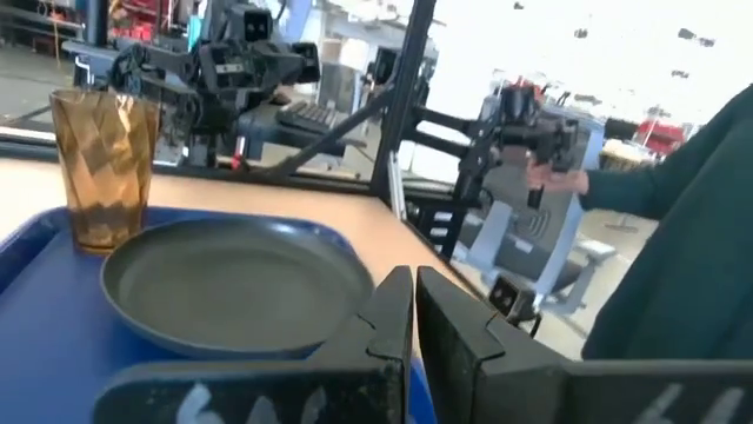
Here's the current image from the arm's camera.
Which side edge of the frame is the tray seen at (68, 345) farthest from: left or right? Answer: Right
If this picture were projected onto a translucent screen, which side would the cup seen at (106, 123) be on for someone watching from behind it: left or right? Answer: Right
